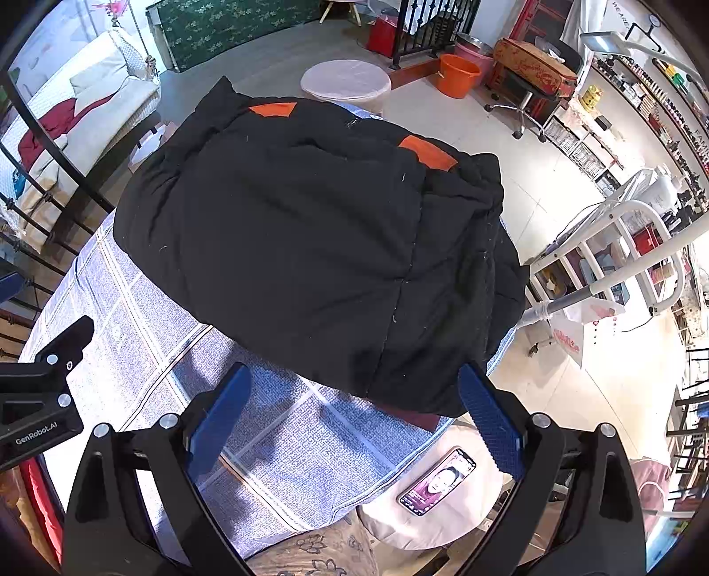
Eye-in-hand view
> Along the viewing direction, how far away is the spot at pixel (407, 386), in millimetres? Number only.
192
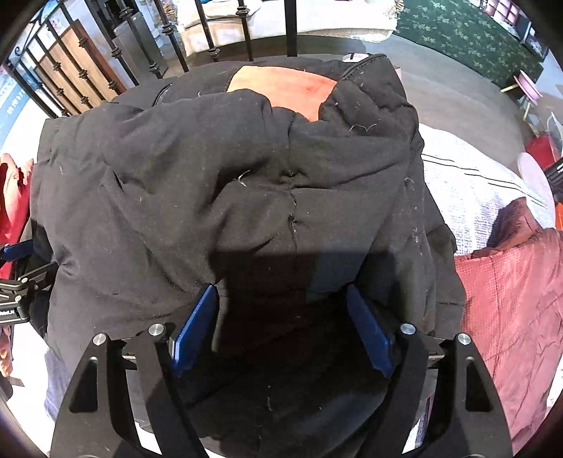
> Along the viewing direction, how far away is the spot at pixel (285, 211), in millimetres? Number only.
95
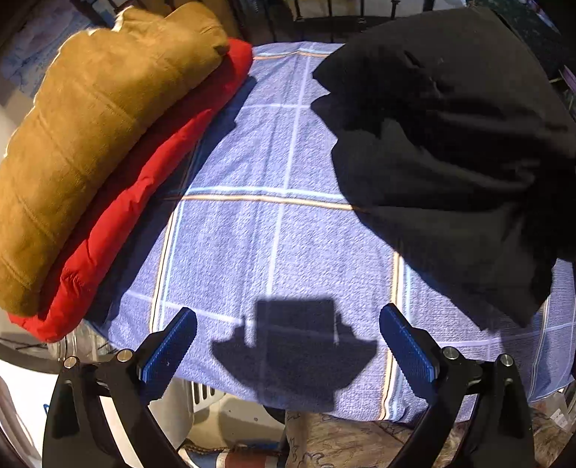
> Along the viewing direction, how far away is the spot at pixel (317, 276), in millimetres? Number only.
265
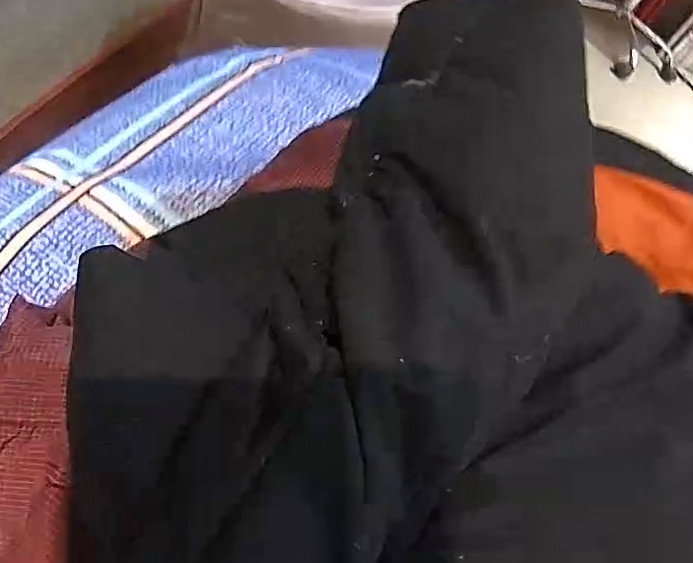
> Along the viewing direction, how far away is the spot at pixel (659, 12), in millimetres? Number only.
1872
